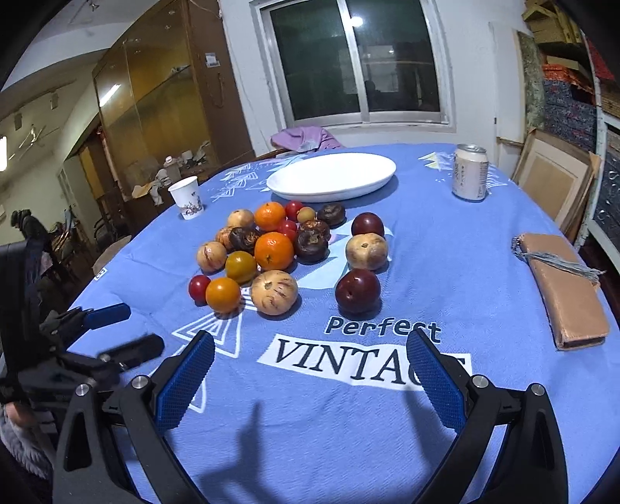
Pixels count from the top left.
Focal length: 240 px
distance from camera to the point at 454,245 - 0.25 m.
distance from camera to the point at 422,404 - 0.13 m.
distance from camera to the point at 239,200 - 0.51 m.
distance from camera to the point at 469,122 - 1.03 m.
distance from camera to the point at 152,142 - 1.37 m.
